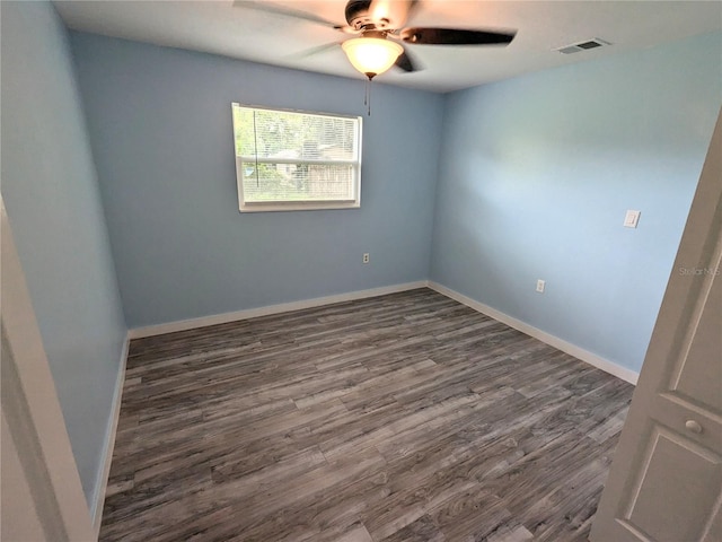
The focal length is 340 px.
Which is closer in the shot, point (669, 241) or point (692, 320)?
point (692, 320)

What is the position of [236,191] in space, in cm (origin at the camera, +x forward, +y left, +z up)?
(311, 113, 72)

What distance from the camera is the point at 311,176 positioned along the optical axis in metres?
3.46

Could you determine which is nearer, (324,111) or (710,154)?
(710,154)

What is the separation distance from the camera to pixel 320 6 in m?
1.82

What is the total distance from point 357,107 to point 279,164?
1.00m

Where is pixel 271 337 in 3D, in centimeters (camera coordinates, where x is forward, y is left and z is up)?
(314, 82, -61)

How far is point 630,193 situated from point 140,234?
3821 mm

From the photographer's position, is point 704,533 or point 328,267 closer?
point 704,533

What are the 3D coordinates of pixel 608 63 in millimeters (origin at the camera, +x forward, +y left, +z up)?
(2490, -1804, 1508)

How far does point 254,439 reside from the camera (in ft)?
6.49

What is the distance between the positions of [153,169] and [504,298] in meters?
3.46

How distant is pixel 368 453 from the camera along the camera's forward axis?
190cm

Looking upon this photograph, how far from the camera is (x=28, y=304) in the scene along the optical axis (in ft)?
2.41

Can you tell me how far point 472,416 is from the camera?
221 centimetres

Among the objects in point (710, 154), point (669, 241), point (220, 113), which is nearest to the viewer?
point (710, 154)

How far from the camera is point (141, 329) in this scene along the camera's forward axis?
9.98ft

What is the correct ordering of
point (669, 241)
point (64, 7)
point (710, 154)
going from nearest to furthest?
1. point (710, 154)
2. point (64, 7)
3. point (669, 241)

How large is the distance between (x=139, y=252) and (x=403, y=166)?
2.78 m

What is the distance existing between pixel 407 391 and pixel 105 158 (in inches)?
112

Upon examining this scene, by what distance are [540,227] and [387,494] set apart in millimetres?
2580

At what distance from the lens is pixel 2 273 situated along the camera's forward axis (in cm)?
64

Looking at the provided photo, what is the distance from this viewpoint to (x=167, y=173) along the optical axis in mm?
2818
